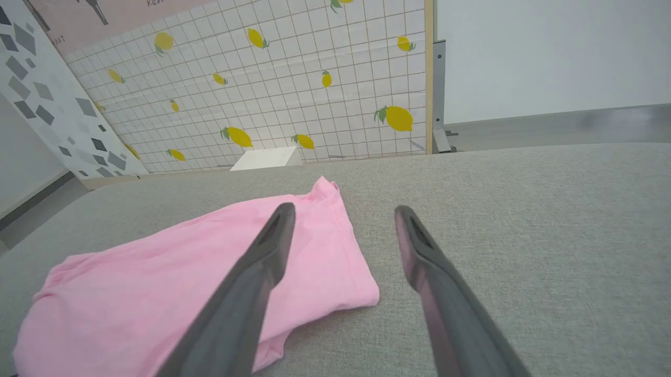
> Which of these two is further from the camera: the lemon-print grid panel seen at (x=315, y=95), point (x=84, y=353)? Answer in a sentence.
Depth comparison of the lemon-print grid panel seen at (x=315, y=95) and point (x=84, y=353): the farther is the lemon-print grid panel seen at (x=315, y=95).
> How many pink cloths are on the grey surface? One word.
One
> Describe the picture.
A gripper's two dark fingers reach over a pink cloth lying on a grey surface, with a lemon-print grid panel behind it.
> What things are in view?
Pink cloth, grey surface, lemon-print panel, small white object, gripper fingers
